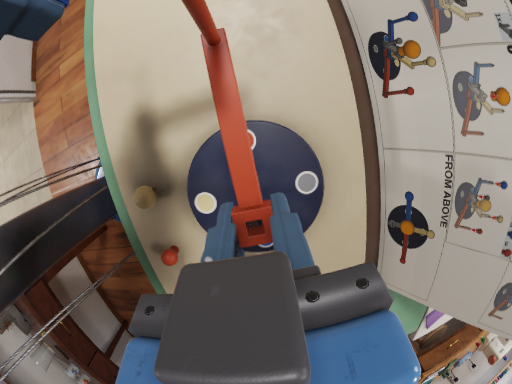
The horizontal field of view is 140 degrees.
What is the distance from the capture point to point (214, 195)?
0.21m

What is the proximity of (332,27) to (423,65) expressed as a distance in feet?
0.35

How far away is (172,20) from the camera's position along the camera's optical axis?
0.558 ft

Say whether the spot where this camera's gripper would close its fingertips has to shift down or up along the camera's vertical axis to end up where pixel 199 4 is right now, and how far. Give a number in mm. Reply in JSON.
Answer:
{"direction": "up", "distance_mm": 94}

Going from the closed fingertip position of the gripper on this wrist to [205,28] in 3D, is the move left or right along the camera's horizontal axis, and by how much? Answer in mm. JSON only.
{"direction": "left", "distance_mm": 25}

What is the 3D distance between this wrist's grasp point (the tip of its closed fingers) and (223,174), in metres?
0.07

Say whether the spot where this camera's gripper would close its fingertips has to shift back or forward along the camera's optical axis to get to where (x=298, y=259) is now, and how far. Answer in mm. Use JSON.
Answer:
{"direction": "back", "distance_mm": 68}

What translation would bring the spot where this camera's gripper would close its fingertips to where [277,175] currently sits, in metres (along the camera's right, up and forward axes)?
(0.022, 0.032, 0.048)

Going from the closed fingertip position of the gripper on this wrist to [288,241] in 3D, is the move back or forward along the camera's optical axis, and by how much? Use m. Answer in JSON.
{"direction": "back", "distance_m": 0.056}

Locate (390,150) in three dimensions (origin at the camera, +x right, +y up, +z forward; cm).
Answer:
(15.3, 4.7, 20.3)

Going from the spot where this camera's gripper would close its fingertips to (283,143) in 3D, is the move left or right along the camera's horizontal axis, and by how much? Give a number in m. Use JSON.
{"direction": "right", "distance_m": 0.027}

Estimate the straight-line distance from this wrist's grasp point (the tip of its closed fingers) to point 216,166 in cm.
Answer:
7.2

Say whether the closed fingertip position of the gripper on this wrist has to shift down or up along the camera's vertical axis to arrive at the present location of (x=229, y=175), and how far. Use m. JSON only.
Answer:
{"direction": "up", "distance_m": 0.032}

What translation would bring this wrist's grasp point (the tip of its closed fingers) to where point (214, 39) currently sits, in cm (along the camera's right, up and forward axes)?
(-2.4, 10.5, -5.9)

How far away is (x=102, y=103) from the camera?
19.7 centimetres

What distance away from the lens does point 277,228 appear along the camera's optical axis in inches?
4.47

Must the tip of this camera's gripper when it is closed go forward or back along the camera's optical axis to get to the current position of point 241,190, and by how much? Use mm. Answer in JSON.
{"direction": "back", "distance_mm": 24}

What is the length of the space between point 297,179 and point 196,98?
0.14m

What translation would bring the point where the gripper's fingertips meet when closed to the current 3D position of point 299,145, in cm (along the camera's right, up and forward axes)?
(4.3, 6.1, 3.9)

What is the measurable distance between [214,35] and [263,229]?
0.418 feet
